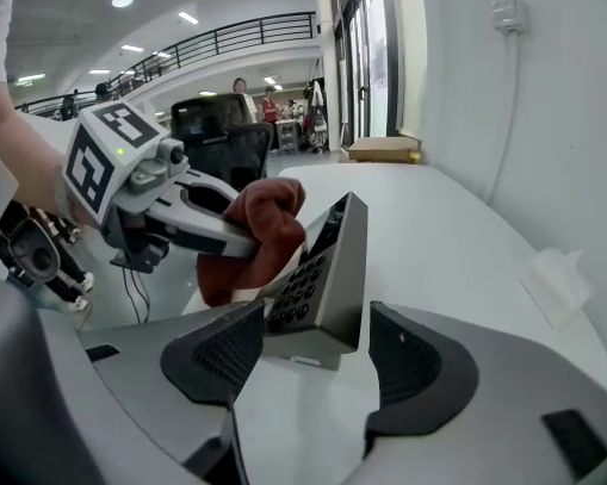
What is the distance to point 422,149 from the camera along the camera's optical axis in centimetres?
59.9

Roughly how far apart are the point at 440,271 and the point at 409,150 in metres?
0.58

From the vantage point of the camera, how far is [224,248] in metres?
0.15

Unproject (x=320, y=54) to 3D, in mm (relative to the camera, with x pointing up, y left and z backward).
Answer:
(4170, -343, -2716)

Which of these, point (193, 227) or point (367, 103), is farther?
point (367, 103)

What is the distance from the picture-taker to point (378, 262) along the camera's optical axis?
0.26 metres

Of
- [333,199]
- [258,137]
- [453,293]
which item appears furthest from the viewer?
[258,137]

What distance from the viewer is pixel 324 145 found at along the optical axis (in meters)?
3.62

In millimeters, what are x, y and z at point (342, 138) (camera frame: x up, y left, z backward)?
(2245, -858, -3452)

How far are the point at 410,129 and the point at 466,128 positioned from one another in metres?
1.01

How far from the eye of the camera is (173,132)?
535mm

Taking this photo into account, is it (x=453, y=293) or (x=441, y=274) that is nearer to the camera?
(x=453, y=293)

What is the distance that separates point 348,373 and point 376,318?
111mm

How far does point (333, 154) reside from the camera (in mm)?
3450

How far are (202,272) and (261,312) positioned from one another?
11.4cm

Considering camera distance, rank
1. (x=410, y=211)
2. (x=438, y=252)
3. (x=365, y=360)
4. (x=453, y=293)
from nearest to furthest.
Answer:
(x=365, y=360) < (x=453, y=293) < (x=438, y=252) < (x=410, y=211)

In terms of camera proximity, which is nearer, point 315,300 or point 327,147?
point 315,300

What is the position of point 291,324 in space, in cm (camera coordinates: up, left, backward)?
(-4.7, 0.7, -10.0)

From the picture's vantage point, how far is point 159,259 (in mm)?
161

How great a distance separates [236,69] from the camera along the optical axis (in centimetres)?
316.6

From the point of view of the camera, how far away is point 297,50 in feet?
8.93

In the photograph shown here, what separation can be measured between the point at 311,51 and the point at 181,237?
16.307 feet

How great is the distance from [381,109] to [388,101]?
1.220ft
